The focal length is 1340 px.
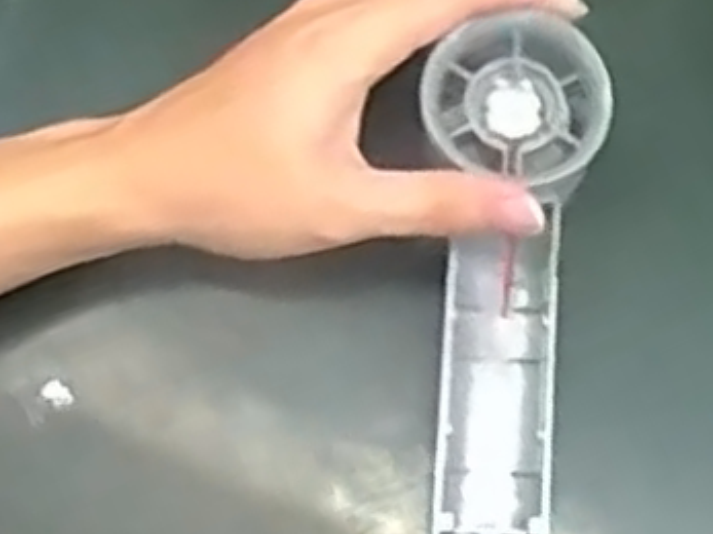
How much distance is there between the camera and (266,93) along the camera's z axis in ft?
1.31

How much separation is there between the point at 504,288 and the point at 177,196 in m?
0.10

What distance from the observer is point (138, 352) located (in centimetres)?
44.9

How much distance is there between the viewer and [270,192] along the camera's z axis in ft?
1.30

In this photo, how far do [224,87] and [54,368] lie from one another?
0.368 ft

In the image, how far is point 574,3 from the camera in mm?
416

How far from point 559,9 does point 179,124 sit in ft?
0.40

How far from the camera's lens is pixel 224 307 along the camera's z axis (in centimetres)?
45.1

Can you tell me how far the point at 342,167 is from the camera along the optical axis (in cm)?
39.8

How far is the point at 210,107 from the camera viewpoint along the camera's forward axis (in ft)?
1.33

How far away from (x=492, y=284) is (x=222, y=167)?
3.49 inches

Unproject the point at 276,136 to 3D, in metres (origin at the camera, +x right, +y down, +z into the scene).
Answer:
(-0.023, -0.038, 0.398)

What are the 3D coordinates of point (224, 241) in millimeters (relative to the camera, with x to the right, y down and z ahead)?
(-39, -8, 405)

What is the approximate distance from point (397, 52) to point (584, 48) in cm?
5.8

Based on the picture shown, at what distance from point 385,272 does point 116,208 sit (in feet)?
0.31

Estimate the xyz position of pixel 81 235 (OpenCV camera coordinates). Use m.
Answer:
(-0.081, -0.009, 0.409)

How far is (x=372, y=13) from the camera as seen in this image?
15.51 inches

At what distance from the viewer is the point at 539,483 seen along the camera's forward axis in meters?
0.40
